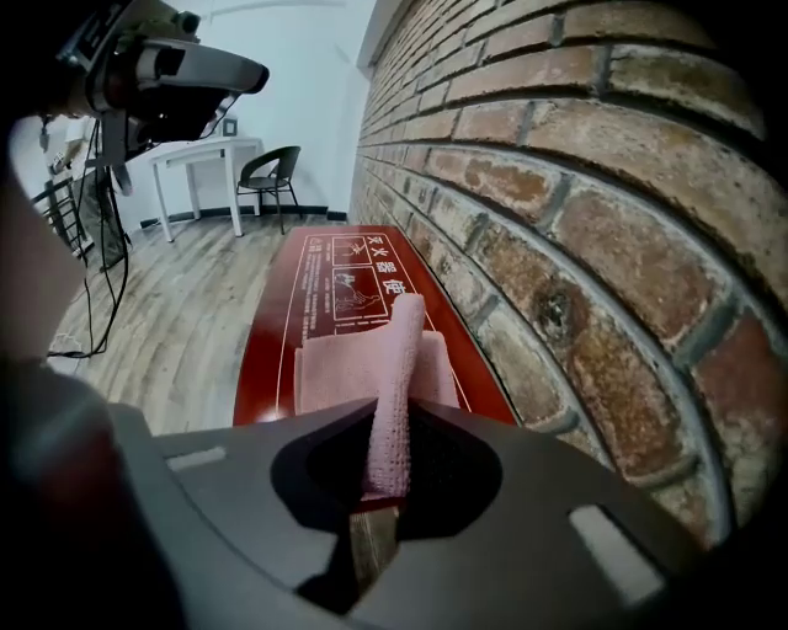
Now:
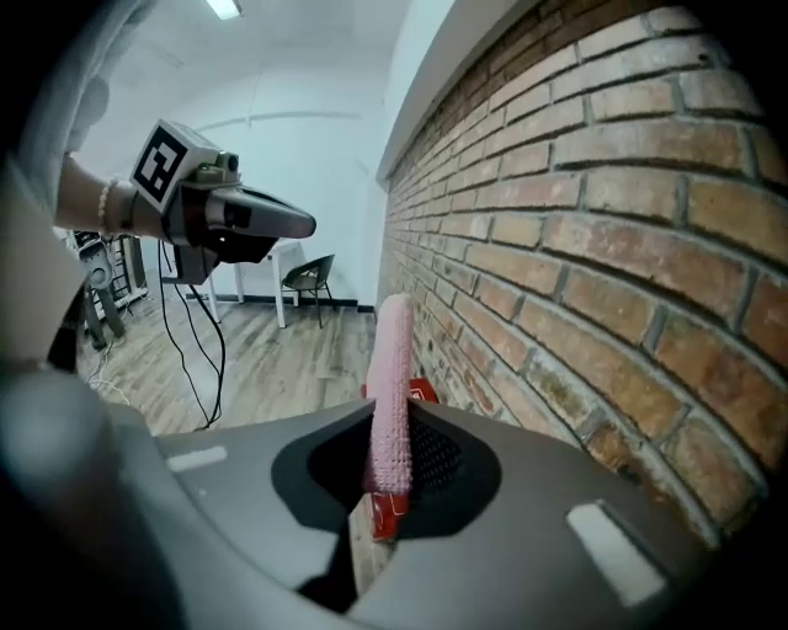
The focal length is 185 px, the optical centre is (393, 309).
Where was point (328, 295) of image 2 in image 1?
[293, 201]
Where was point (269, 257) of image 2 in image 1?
[220, 150]
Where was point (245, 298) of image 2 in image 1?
[201, 213]
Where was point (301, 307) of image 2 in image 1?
[262, 216]
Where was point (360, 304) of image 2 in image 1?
[330, 210]
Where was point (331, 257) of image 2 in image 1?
[296, 149]
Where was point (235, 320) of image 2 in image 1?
[189, 236]
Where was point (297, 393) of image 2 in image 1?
[248, 298]
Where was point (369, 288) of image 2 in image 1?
[342, 192]
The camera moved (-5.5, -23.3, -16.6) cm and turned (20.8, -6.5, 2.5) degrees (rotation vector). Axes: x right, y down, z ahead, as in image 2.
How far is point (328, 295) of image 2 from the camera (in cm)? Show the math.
Same point in image 1: (293, 201)
Lens distortion: too large to triangulate
Depth ~ 214.3 cm
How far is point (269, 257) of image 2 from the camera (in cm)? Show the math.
Same point in image 1: (220, 150)
Lens distortion: too large to triangulate
Depth ~ 140.9 cm
